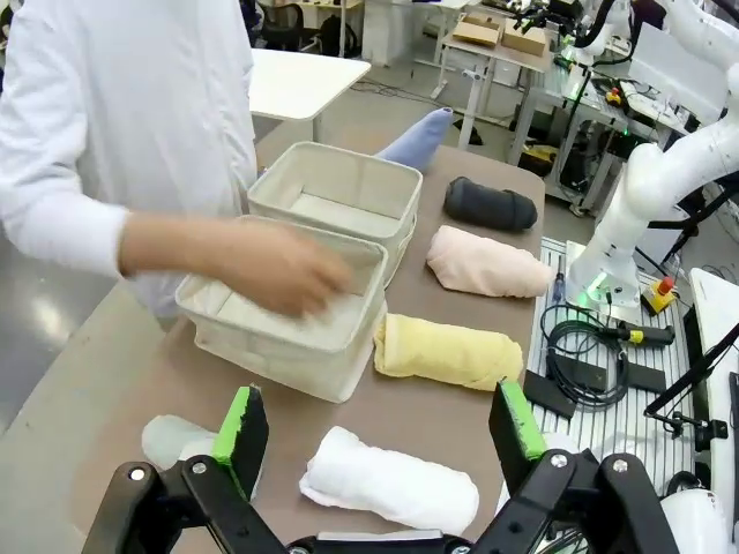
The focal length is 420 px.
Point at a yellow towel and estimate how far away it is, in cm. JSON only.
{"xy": [453, 354], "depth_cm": 61.0}
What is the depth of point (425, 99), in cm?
344.4
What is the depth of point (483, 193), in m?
0.87
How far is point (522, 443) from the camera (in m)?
0.11
